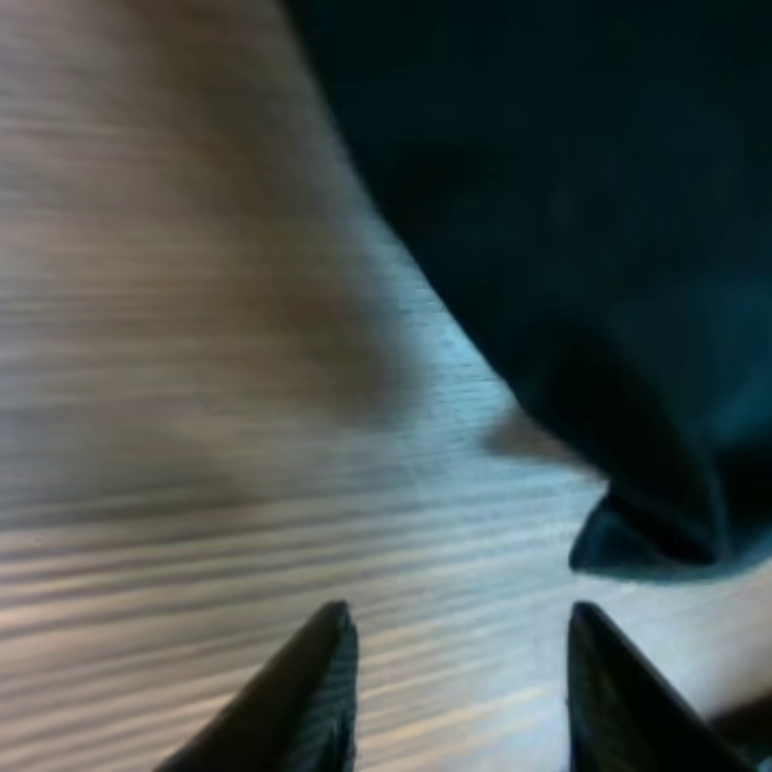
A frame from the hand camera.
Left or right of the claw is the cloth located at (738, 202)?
Right
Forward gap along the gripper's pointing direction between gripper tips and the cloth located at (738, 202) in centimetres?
2 cm
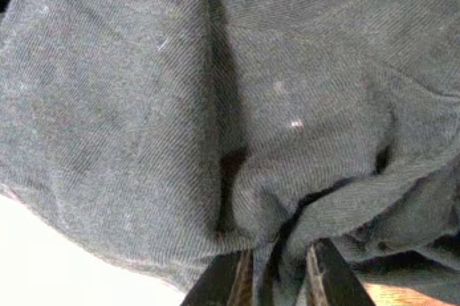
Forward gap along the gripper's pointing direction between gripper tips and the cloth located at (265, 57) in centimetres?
2 cm
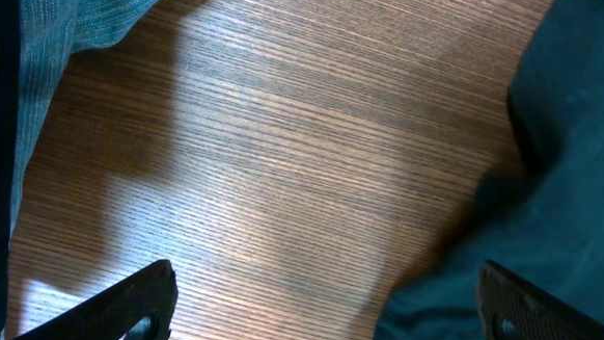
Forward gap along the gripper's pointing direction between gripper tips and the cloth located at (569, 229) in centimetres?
7 cm
